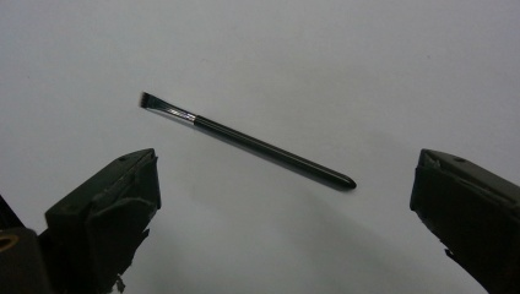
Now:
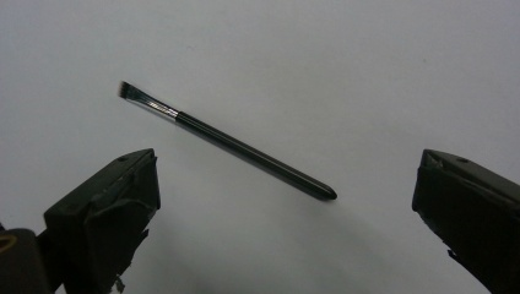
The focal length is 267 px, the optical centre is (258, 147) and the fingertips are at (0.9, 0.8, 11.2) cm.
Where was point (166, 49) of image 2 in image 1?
[182, 62]
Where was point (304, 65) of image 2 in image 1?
[313, 69]
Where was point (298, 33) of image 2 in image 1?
[306, 41]
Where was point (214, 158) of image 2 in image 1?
[231, 157]
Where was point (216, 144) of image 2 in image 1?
[234, 144]
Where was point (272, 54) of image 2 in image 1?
[283, 61]
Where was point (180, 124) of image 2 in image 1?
[199, 127]
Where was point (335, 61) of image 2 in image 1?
[342, 63]
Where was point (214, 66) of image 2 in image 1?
[227, 74]
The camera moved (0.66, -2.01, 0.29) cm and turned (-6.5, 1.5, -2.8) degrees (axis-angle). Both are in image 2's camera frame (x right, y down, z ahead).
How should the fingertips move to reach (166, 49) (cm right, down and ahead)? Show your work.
Same point in image 1: (182, 62)
Lens distortion: small
Corrected for the turn = (182, 62) rotated by (6.5, -1.5, 2.8) degrees = (176, 22)
Shift in y = 22 - 49 = -27 px
Pixels from centre = 22 - 147 = -125 px
Depth = (focal length * move down - pixels from centre * move ahead) / shift = (267 * (-2.01) - (-125) * 0.29) / (-27) = (-536.67 - (-36.25)) / (-27) = -500.42 / (-27) = 18.5 cm
Right of the camera = (x - centre x) * depth / focal length = (166 - 258) * 18.5 / 267 = -6.4 cm
Down from the camera = (y - centre y) * depth / focal length = (49 - 147) * 18.5 / 267 = -6.8 cm
Offset = (right, down, depth) - fingertips = (-6.4, -6.8, 18.5) - (0.9, 0.8, 11.2) = (-7.3, -7.6, 7.3) cm
Would closing now pinch that exact spot? no
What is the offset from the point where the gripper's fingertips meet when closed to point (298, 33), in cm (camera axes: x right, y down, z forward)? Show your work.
Same point in image 1: (306, 41)
Lens distortion: small
Corrected for the turn = (306, 41) rotated by (6.5, -1.5, 2.8) degrees = (307, 7)
Shift in y = 7 - 33 = -26 px
Pixels from centre = 7 - 147 = -140 px
Depth = (focal length * move down - pixels from centre * move ahead) / shift = (267 * (-2.01) - (-140) * 0.29) / (-26) = (-536.67 - (-40.6)) / (-26) = -496.07 / (-26) = 19.1 cm
Right of the camera = (x - centre x) * depth / focal length = (298 - 258) * 19.1 / 267 = 2.9 cm
Down from the camera = (y - centre y) * depth / focal length = (33 - 147) * 19.1 / 267 = -8.2 cm
Offset = (right, down, depth) - fingertips = (2.9, -8.2, 19.1) - (0.9, 0.8, 11.2) = (2.0, -9.0, 7.9) cm
Would closing now pinch that exact spot? no
